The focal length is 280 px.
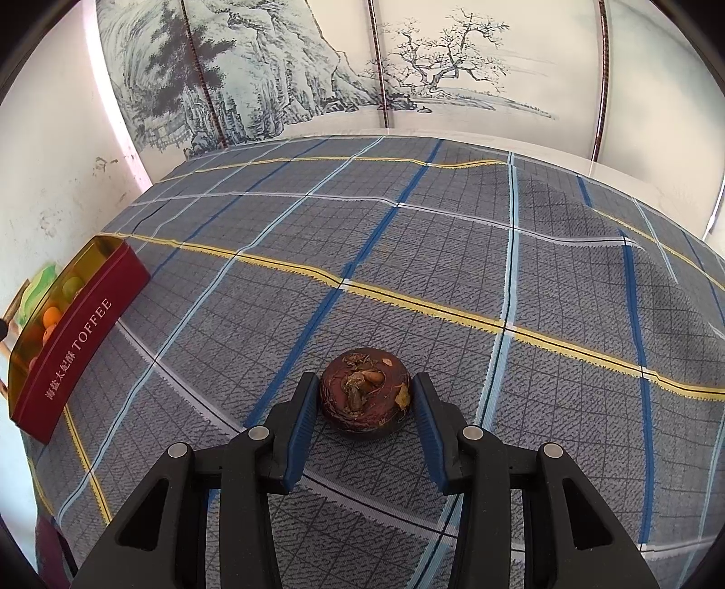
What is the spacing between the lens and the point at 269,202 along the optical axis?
282mm

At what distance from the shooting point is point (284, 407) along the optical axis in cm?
9.1

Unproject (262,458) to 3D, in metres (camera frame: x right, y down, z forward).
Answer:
(-0.029, 0.044, 0.069)

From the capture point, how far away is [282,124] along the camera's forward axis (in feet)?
1.97

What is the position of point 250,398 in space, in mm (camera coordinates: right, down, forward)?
(-60, 48, 134)

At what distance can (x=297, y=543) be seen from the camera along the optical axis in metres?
0.09

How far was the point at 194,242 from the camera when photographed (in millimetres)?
254

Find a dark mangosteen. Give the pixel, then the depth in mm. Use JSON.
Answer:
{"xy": [365, 399], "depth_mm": 106}

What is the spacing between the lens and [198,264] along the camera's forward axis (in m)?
0.22

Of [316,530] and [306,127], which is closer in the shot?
[316,530]

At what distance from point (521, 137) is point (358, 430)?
635 millimetres

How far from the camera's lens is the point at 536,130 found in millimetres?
416

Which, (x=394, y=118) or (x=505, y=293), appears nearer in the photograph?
(x=505, y=293)

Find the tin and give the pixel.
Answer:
[77, 335]

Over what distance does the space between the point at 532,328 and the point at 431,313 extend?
6.1 cm

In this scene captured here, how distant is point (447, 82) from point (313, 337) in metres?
0.59

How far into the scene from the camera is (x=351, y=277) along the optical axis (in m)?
0.18

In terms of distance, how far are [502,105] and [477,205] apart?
1.373ft

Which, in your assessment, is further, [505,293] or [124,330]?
[124,330]
